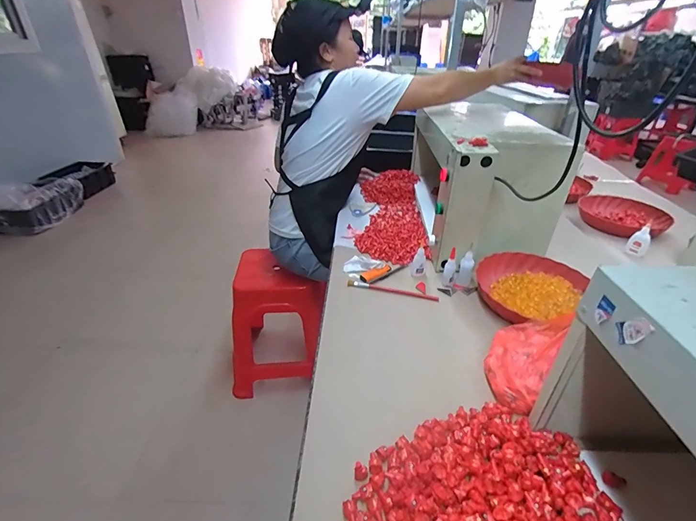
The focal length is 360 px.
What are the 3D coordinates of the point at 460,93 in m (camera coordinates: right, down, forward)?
(0.354, -0.526, 1.130)

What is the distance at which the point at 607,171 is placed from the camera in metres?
1.56

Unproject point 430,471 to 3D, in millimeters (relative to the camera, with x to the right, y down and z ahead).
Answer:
(100, 256, 423)

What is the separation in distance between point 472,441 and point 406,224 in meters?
0.68

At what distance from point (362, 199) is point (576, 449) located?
93.8 centimetres

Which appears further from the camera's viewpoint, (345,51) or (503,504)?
(345,51)

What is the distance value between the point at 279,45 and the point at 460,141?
0.73m

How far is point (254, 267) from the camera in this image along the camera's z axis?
1.40 m

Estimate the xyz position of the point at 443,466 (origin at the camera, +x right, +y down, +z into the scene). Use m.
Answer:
(0.117, 0.253, 0.428)

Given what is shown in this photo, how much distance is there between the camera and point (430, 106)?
3.690 ft

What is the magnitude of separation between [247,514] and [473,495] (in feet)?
3.45

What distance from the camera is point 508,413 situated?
50.9 cm

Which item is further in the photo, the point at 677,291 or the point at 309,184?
the point at 309,184

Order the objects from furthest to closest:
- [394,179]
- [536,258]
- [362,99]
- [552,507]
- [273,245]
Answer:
[394,179], [273,245], [362,99], [536,258], [552,507]

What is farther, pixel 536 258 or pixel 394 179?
pixel 394 179

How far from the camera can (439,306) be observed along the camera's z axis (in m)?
0.79

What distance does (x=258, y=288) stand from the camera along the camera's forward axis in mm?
1243

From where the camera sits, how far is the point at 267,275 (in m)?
1.28

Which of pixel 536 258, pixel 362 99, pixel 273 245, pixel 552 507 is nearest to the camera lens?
pixel 552 507

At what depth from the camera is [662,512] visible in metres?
0.40

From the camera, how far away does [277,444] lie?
4.164 feet

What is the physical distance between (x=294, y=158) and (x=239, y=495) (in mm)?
1117

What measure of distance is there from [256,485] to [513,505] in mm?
1063
